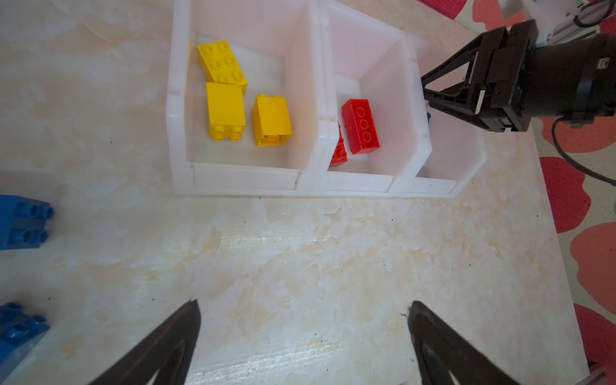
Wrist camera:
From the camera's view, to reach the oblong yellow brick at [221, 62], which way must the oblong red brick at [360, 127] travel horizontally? Left
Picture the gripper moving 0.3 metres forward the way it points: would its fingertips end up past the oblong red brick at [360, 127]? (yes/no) Yes
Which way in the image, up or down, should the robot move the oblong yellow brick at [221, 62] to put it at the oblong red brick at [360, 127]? Down
